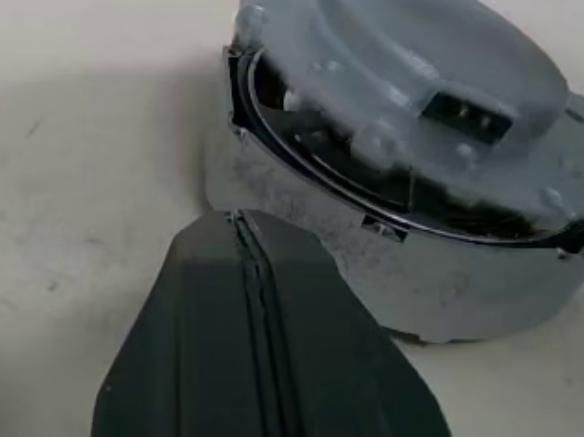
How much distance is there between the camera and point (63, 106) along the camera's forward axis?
0.18 metres

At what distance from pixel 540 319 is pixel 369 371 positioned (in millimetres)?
96

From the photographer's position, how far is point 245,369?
6.4 cm

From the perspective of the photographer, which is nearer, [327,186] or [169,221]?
[327,186]

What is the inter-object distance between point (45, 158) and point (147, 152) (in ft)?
0.08

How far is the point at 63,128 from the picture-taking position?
0.584ft

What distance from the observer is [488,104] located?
12.4 cm

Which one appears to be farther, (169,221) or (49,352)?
(169,221)

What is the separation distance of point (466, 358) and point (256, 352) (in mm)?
100

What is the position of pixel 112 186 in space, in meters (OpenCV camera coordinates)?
(-0.042, -0.008, 0.168)

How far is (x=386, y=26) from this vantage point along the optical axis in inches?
5.16

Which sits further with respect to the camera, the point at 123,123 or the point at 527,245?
the point at 123,123

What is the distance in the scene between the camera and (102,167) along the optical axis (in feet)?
0.56

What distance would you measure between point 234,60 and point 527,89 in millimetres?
54

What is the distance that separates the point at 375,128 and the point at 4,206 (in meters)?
0.08

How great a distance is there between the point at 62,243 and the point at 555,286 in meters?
0.10

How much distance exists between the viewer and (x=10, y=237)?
5.84 inches

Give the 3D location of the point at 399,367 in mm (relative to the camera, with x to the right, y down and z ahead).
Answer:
(9, 14, 70)

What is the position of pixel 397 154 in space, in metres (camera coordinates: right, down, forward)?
(0.017, -0.010, 0.122)

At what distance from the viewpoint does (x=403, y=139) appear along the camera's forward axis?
0.401ft

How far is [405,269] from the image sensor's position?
13.0 centimetres
